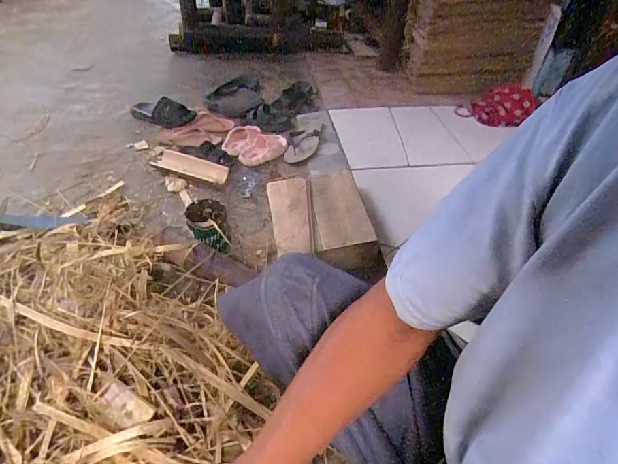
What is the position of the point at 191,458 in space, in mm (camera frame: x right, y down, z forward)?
(-192, 369, 629)

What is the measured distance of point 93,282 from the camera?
0.691 meters

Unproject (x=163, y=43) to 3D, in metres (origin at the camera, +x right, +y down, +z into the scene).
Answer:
(-0.589, -0.764, 1.559)

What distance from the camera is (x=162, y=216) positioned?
100.3 cm

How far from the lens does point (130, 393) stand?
0.641 meters

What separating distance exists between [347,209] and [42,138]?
1.023 metres

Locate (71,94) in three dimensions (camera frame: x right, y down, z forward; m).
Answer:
(-0.826, -0.479, 1.334)

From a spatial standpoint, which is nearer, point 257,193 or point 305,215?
point 305,215

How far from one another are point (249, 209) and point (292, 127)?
1.239 feet

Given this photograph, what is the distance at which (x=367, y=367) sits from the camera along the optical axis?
35.3cm

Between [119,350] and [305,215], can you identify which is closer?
[119,350]

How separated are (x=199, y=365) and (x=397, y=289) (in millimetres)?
466

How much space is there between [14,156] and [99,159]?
1.216 feet

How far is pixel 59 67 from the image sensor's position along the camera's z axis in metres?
1.274

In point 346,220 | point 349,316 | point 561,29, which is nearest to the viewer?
point 349,316

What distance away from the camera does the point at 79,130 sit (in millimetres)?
1250

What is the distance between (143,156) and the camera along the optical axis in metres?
1.192

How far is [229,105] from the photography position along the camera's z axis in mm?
1517

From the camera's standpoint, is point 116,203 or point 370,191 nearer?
point 116,203

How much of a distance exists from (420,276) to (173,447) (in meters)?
0.527

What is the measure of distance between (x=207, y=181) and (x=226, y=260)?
0.348 meters

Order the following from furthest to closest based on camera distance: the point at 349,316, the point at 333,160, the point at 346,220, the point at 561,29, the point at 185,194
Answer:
the point at 333,160, the point at 185,194, the point at 346,220, the point at 561,29, the point at 349,316

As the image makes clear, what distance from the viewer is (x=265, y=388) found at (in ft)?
2.326
